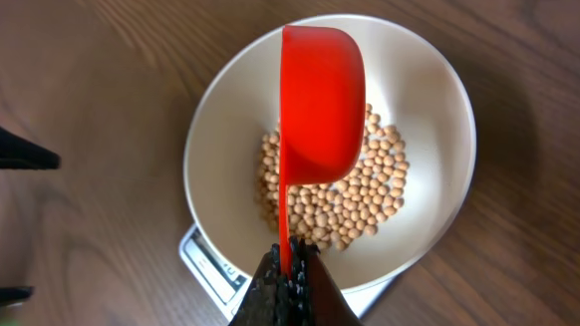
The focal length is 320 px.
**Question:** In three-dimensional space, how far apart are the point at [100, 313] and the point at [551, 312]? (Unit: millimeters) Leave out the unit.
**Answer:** 374

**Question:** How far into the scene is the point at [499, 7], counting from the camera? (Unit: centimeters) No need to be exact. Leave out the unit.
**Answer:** 27

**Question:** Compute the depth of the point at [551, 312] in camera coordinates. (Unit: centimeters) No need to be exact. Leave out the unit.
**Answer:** 21

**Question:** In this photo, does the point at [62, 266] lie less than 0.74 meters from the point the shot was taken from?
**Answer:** Yes.

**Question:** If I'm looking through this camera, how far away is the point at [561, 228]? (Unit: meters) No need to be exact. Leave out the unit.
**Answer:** 0.22

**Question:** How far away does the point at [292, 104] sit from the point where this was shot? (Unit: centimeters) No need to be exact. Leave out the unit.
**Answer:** 10

